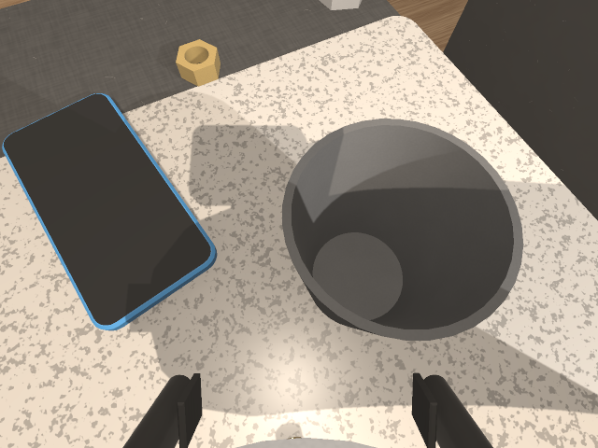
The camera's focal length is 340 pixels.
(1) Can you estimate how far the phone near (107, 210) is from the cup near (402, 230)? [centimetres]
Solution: About 16.1 centimetres.
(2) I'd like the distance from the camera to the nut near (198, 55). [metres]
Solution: It's 0.241 metres away.
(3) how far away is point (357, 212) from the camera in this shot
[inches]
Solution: Estimated at 6.9 inches.
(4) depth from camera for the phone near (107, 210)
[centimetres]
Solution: That's 19.2 centimetres.
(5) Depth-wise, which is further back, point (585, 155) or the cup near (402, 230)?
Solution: Point (585, 155) is the farther one.
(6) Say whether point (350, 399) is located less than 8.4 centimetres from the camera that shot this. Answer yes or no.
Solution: No
